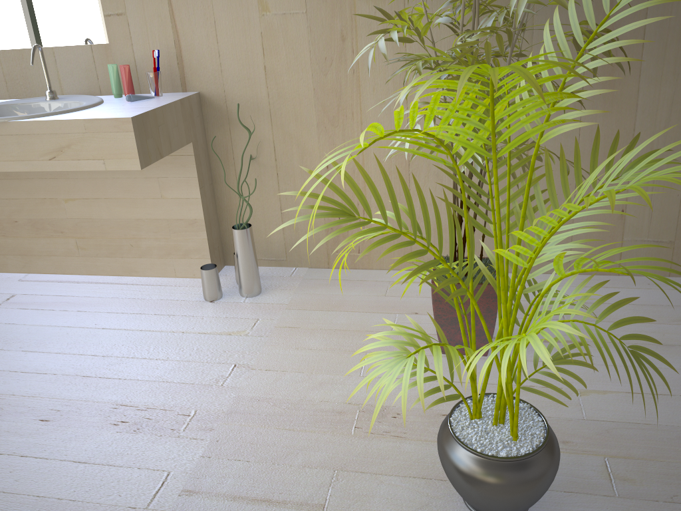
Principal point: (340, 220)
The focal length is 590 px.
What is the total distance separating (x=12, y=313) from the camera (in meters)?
2.36

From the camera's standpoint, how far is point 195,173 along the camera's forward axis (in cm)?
236

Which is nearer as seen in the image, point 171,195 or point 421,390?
point 421,390

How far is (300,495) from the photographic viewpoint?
1382mm

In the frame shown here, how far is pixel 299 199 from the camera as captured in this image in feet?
8.08

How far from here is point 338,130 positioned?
2325 millimetres

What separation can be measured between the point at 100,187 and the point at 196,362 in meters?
0.97

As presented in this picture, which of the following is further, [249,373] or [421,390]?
[249,373]

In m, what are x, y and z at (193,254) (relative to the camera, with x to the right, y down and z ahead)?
(-0.63, 0.15, 2.50)

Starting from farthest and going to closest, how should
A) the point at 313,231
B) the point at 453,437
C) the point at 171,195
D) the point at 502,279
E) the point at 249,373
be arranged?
1. the point at 171,195
2. the point at 249,373
3. the point at 453,437
4. the point at 502,279
5. the point at 313,231

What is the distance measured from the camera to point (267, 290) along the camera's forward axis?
7.85 ft

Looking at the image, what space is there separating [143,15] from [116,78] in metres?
0.27

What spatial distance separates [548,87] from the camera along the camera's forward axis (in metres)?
1.03

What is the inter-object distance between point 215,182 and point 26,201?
85cm

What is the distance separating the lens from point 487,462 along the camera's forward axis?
3.87 feet

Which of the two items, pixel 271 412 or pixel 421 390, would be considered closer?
pixel 421 390

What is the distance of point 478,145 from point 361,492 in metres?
0.87

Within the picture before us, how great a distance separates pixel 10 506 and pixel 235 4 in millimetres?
1756

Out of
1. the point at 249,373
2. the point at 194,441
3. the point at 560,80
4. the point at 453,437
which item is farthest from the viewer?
the point at 560,80

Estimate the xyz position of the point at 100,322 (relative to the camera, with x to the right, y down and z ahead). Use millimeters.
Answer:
(-913, 388, 2235)

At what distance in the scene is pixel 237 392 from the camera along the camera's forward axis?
1767 millimetres

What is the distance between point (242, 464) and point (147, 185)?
133 cm

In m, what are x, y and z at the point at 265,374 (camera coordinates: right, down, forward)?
(-0.23, 0.48, 1.85)
